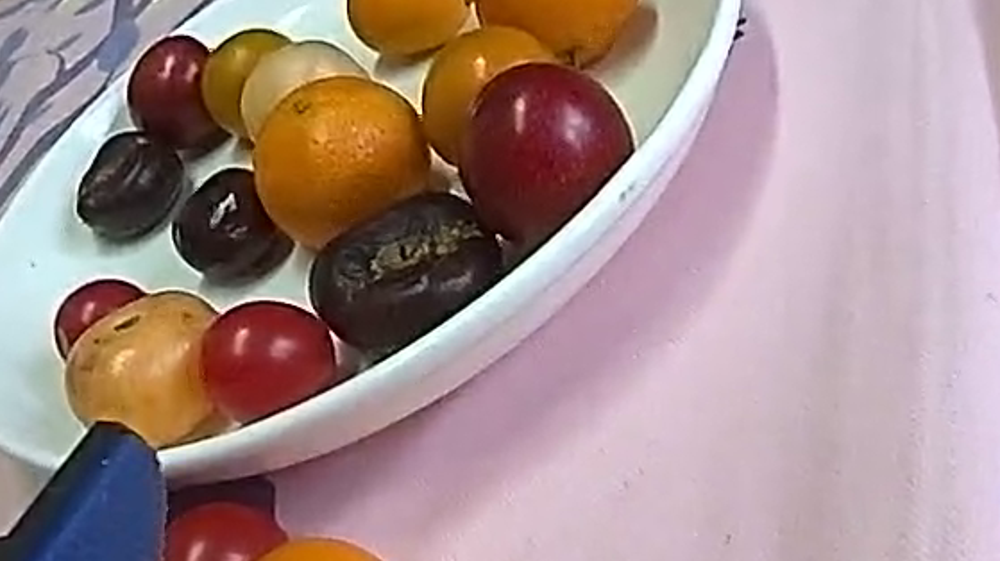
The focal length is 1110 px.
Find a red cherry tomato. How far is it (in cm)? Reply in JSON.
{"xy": [263, 354], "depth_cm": 23.1}
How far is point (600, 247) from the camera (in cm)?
22.7
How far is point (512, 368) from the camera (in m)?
0.243
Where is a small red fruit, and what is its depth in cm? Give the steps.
Location: (551, 136)
Opposite edges: (474, 206), (598, 82)
Span in pixels = √((598 - 474)² + (206 - 82)²) = 175 px
Real span ≈ 3.8 cm
Distance from the camera = focal length · real span / span in pixels = 1110 · 3.8 / 175 = 24.1 cm
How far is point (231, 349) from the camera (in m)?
0.232
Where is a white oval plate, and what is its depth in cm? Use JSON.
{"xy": [6, 313], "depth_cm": 30.8}
